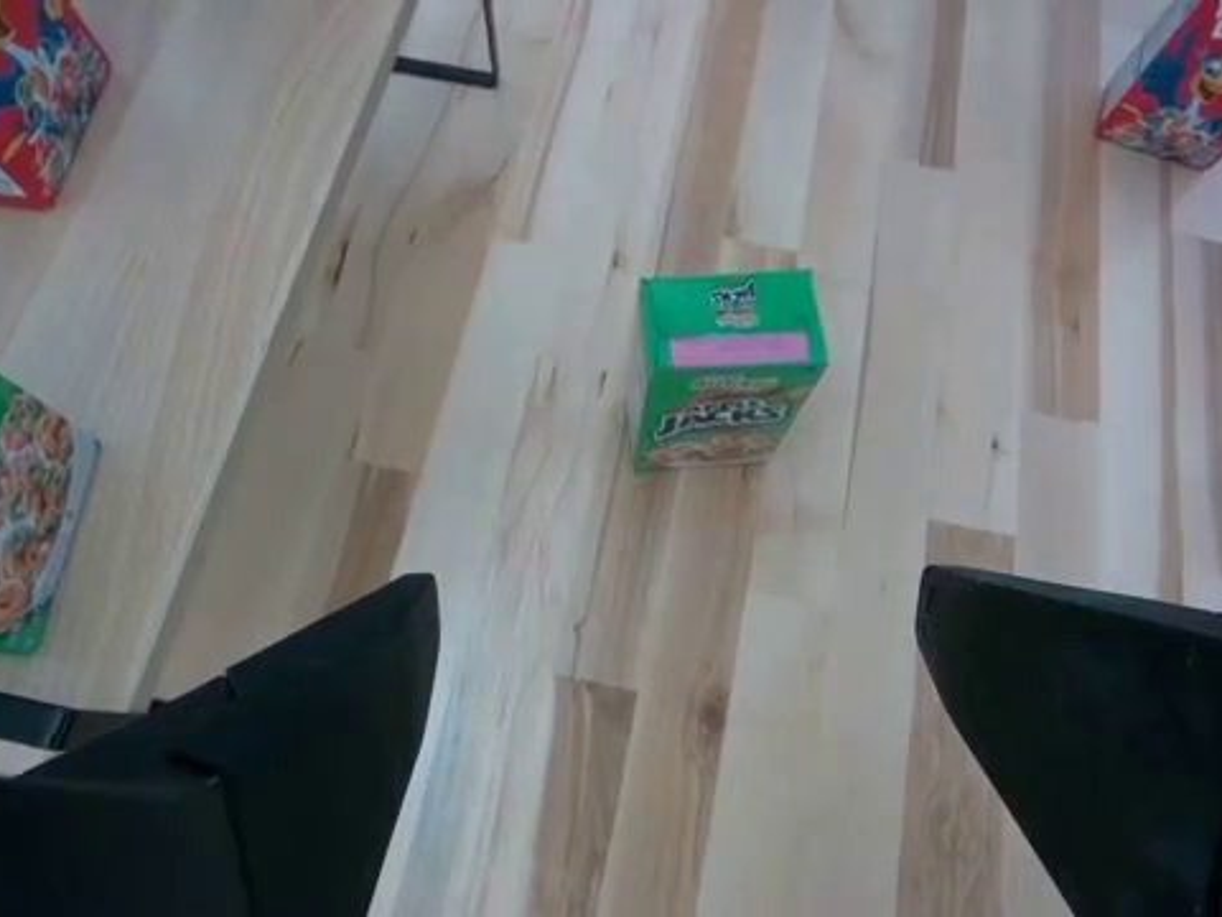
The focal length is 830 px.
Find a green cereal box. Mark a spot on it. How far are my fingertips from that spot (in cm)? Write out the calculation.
Where the fingertips would meet: at (677, 610), depth ≈ 11.0 cm
Green cereal box: at (731, 332), depth ≈ 32.5 cm
Ahead = object depth - fingertip depth = 32.5 - 11.0 = 21.5 cm
Right of the fingertips ≈ 4.1 cm
Down from the fingertips ≈ -7.2 cm
Distance = √(ahead² + right² + down²) = √(21.5² + 4.1² + (-7.2)²) = 23.0 cm
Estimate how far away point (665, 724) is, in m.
0.393
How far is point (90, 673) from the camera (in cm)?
24.8
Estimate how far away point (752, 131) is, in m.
0.512
